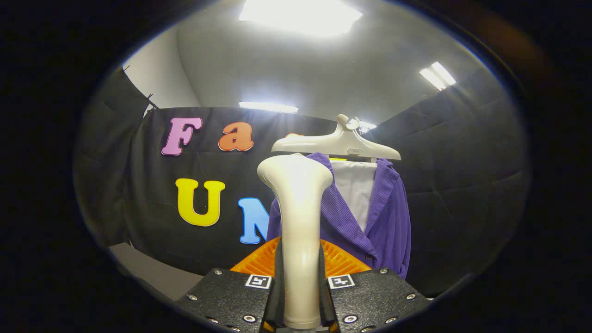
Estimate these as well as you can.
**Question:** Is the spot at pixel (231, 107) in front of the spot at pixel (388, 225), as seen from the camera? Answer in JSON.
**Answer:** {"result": false}

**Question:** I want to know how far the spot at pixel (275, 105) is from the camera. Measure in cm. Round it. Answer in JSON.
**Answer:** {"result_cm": 254}

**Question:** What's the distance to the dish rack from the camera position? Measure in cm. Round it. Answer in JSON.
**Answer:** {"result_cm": null}

